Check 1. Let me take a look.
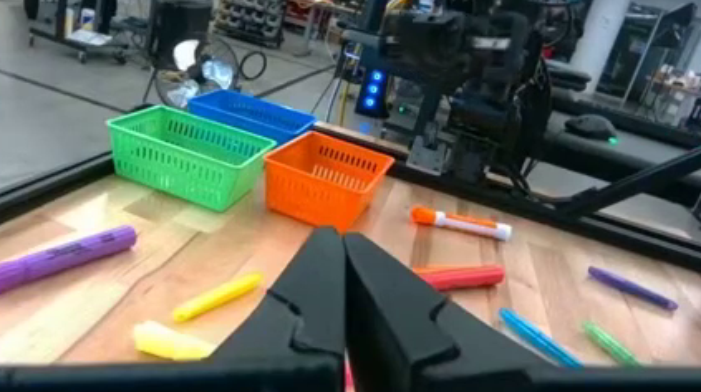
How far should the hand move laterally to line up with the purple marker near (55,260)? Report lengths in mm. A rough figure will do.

My estimate is 149 mm left.

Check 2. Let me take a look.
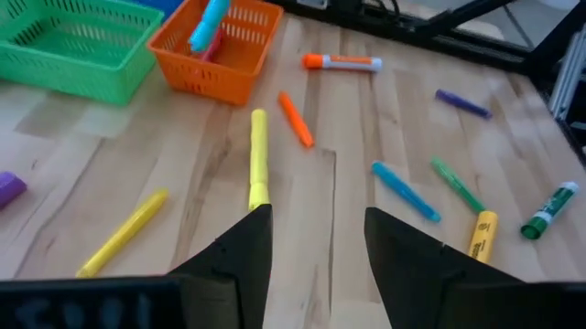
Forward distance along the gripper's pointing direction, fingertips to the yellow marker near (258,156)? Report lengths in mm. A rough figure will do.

I'd say 178 mm.

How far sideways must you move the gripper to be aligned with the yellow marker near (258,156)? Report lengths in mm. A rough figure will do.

Close to 47 mm left.

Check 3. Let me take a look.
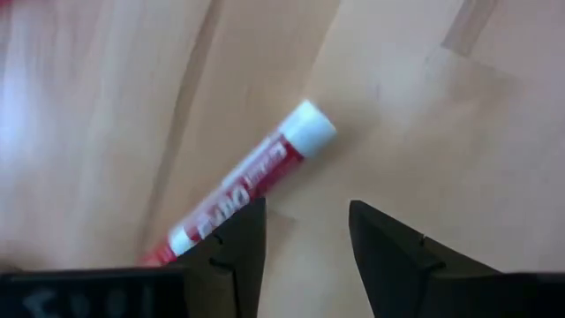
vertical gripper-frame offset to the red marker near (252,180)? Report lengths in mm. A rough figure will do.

Move 8 mm up.

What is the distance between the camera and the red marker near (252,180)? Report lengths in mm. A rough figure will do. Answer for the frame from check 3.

Approximately 118 mm.

